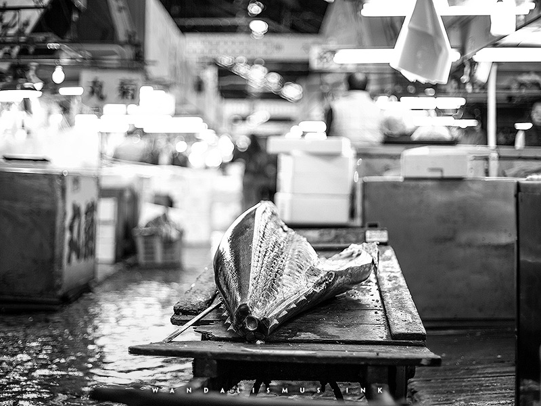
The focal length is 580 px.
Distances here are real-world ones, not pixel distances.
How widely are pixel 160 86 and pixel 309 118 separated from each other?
10.1 metres

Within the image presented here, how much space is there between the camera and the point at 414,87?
10194 mm

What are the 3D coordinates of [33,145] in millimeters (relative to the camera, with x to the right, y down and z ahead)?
(-4143, -999, 10195)

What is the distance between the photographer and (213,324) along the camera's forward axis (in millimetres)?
2588

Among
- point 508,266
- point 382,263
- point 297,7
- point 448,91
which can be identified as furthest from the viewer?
point 297,7

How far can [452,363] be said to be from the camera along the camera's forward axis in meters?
4.59

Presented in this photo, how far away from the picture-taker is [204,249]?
44.7ft

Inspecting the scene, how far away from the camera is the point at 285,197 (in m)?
5.98

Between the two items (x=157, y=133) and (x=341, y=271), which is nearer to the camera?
(x=341, y=271)

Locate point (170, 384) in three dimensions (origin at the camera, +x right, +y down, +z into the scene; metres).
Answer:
(-0.67, 1.21, 3.92)

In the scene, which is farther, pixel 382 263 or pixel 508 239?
pixel 508 239

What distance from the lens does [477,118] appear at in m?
11.8

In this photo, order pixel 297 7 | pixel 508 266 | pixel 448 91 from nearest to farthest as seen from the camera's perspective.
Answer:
pixel 508 266, pixel 448 91, pixel 297 7

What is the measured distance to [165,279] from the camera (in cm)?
894

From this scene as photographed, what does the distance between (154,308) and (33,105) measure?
4.28m

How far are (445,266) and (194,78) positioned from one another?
875cm

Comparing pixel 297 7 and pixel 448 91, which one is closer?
pixel 448 91

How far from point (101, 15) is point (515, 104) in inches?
282

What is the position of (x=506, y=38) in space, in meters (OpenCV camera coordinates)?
(2.34, -1.63, 5.81)

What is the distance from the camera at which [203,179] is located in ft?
47.3

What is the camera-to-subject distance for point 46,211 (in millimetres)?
6431

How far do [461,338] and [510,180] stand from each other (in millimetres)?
1711

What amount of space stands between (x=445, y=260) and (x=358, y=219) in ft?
3.23
